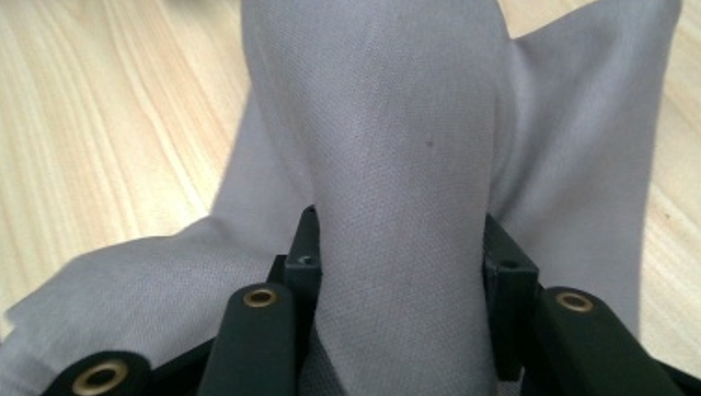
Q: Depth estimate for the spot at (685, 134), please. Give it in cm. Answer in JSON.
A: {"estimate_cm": 14.9}
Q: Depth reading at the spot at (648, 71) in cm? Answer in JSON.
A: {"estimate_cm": 13.9}
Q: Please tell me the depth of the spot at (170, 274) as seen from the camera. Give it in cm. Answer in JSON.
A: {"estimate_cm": 12.6}
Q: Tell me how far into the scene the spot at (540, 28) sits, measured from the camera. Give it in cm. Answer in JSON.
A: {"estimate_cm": 16.8}
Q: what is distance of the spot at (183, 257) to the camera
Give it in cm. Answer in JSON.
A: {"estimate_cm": 13.3}
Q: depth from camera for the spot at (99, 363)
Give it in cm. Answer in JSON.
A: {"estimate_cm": 5.7}
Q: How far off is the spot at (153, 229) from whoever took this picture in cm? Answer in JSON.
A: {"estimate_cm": 15.9}
